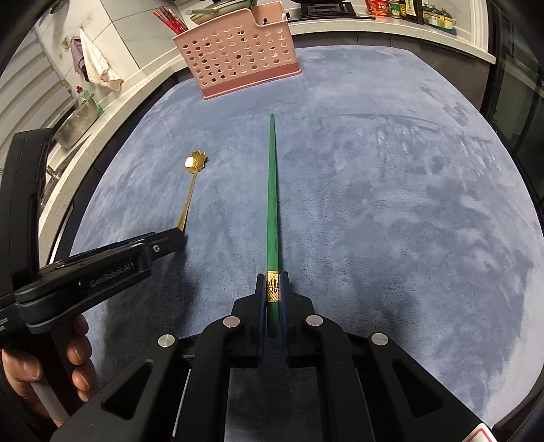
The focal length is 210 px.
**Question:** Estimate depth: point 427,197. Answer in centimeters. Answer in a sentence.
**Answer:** Looking through the camera, point 427,197 is about 13.5 cm away.

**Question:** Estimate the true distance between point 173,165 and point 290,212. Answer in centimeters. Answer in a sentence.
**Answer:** The estimated distance from point 290,212 to point 173,165 is 17.7 cm.

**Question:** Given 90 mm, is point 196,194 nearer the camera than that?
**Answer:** no

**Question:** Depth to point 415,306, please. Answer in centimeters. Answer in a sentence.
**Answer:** From the lens, point 415,306 is about 10.5 cm away.

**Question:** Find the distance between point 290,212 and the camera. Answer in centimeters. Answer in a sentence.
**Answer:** The camera is separated from point 290,212 by 16.3 cm.

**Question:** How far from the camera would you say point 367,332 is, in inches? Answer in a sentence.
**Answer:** Point 367,332 lies at roughly 4.3 in from the camera.

